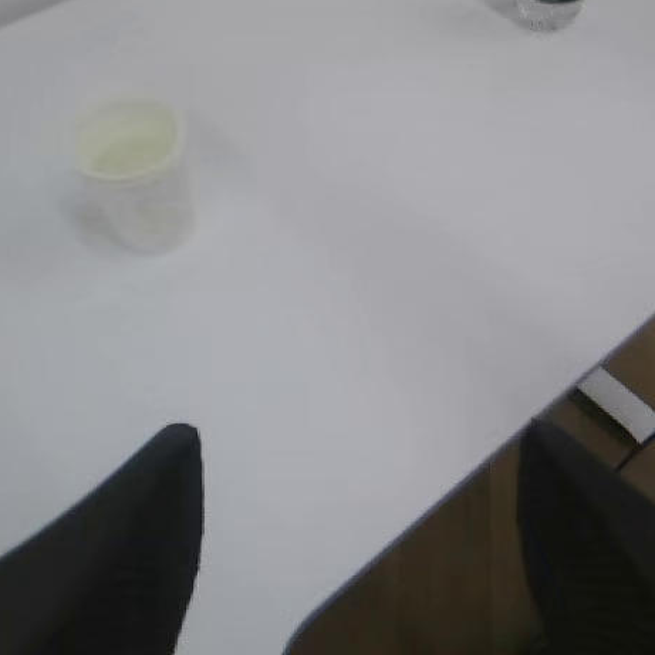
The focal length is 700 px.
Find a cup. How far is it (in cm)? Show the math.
Position in the image: (131, 161)
Opposite edges: (125, 101), (143, 251)
Size in the image = sqrt((143 - 125)^2 + (251 - 101)^2) = 151 px
Real size: about 9.5 cm
Distance from the camera = focal length * real size / size in the image = 700 * 9.5 / 151 = 44.0 cm
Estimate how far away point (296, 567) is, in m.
0.359
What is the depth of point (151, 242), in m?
0.462
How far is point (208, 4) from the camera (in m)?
0.636
